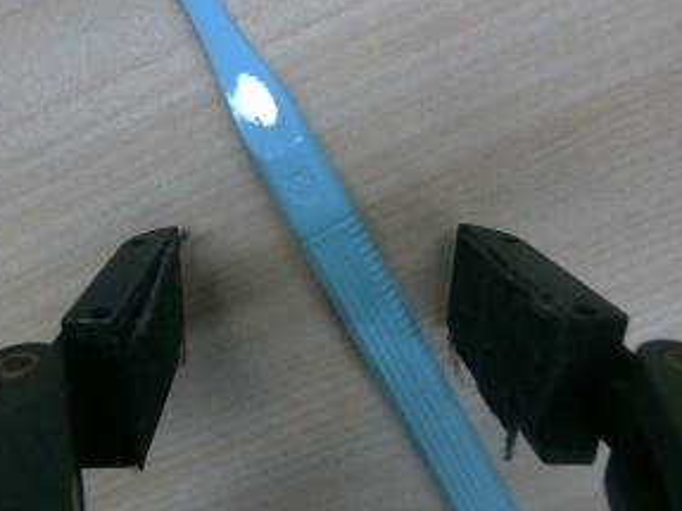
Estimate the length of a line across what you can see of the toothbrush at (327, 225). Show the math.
Real size ~ 1.3 cm
Edge pixels: (300, 242), (354, 211)
Size in pixels = sqrt((354 - 300)**2 + (242 - 211)**2) = 62 px
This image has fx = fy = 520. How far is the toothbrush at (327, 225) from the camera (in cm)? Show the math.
Distance from the camera = focal length * real size / size in pixels = 520 * 1.3 / 62 = 10.9 cm
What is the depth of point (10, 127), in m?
0.106
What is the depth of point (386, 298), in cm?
10.7
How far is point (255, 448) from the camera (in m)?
0.115
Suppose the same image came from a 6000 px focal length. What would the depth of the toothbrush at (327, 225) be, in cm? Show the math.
Distance from the camera = focal length * real size / size in pixels = 6000 * 1.3 / 62 = 125.8 cm
